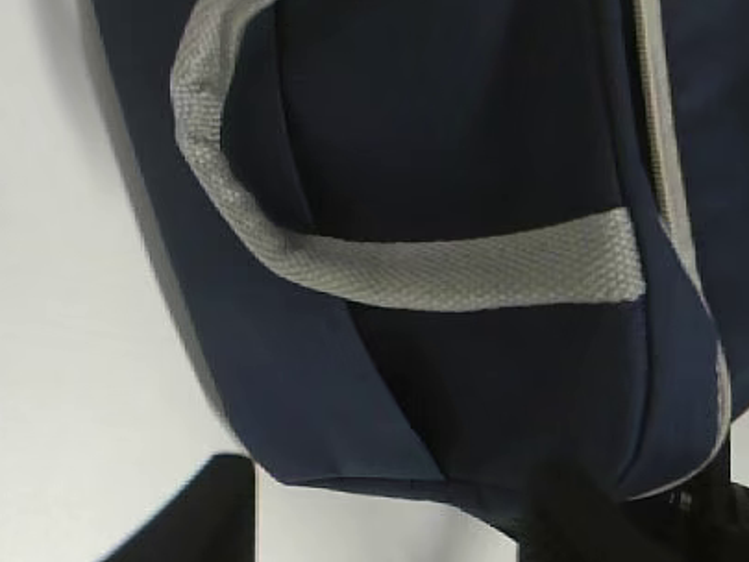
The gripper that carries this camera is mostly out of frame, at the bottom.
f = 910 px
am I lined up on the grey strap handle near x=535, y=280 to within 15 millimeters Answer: No
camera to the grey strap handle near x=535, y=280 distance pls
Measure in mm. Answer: Close to 205 millimeters.
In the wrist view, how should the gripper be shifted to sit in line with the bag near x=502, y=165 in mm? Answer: Approximately 25 millimeters to the right and 29 millimeters up.
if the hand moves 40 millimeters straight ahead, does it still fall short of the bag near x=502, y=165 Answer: Yes
